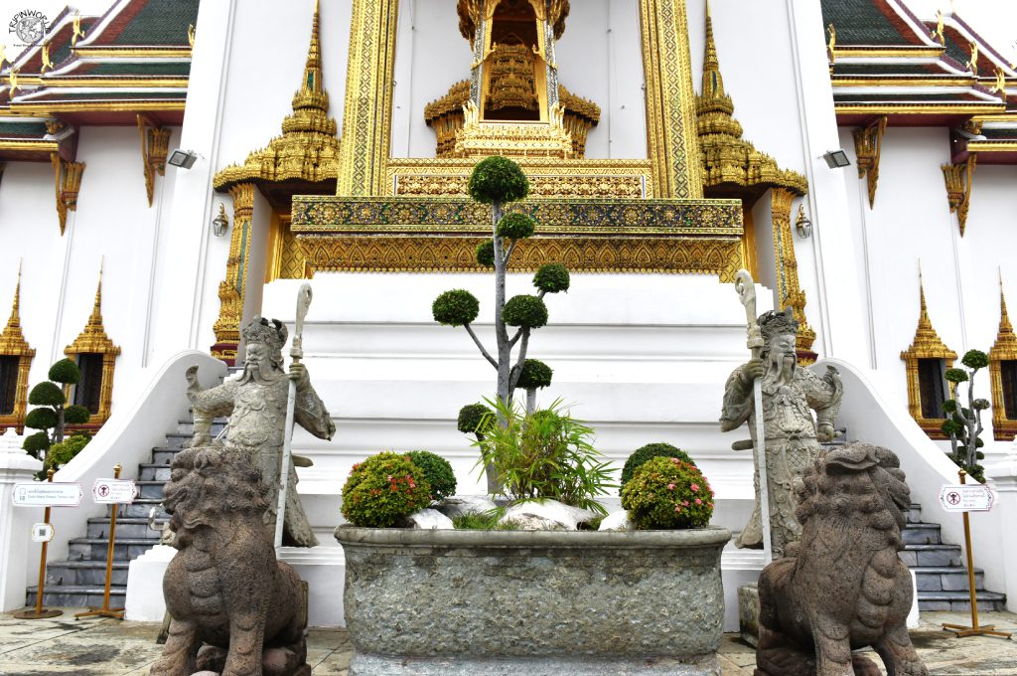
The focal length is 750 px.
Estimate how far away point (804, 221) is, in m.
8.250
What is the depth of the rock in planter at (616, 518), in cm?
271.7
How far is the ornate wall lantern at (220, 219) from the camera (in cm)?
822.7
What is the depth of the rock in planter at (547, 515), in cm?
271.1
